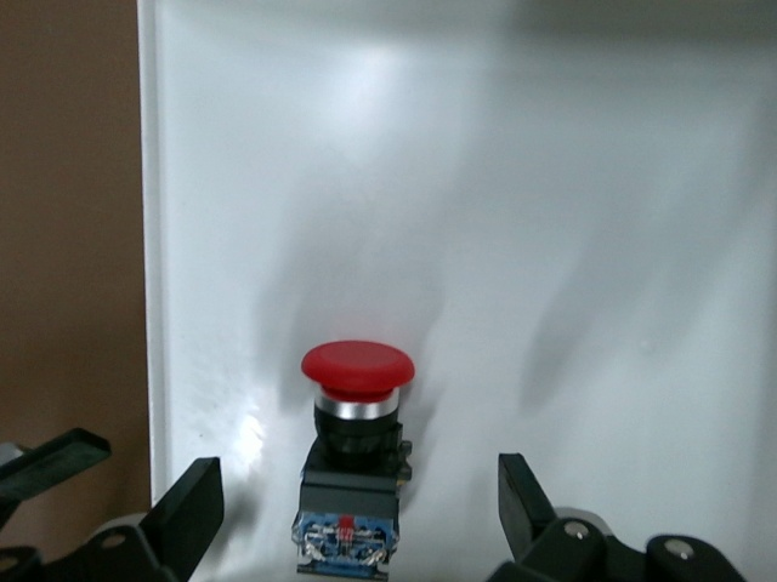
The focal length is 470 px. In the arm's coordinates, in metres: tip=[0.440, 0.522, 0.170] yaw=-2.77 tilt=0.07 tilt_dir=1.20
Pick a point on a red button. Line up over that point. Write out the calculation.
Red button: at (355, 451)
Where the gripper would land: (364, 443)
Error right in the image ≈ -0.004 m
Error up in the image ≈ -0.004 m
Image right, in the arm's axes = (cos(yaw), sin(yaw)) = (cos(-2.77), sin(-2.77)) = (-0.932, -0.363)
Image up, in the arm's axes = (-sin(yaw), cos(yaw)) = (0.363, -0.932)
Move = error right * image right + error up * image up = -0.004 * (-0.932, -0.363) + (-0.004) * (0.363, -0.932) = (0.002, 0.005) m
Target = tip + move = (0.440, 0.522) + (0.002, 0.005) = (0.442, 0.527) m
Distance to move = sqrt(0.002^2 + 0.005^2) = 0.005 m
Lined up before moving (within 0.02 m)? 0.005 < 0.02, so yes
